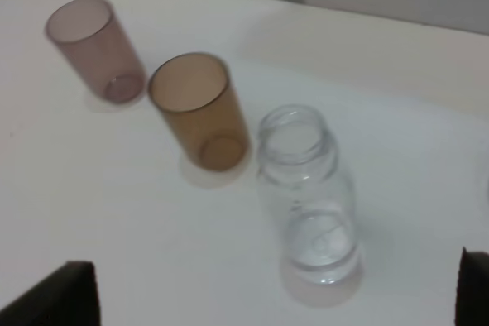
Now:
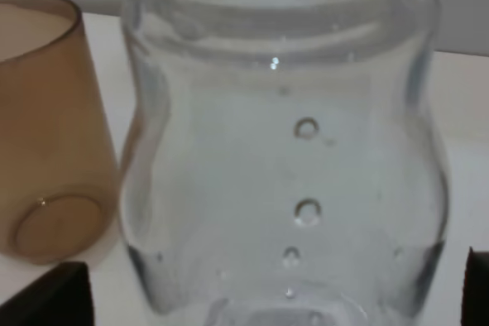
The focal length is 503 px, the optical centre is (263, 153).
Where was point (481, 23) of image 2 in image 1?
out of view
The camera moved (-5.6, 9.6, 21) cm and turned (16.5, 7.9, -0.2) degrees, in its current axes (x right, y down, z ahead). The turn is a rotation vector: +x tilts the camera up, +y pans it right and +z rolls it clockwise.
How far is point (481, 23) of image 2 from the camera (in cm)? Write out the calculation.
Same point in image 1: out of view, so can't triangulate
Depth ≈ 40.5 cm
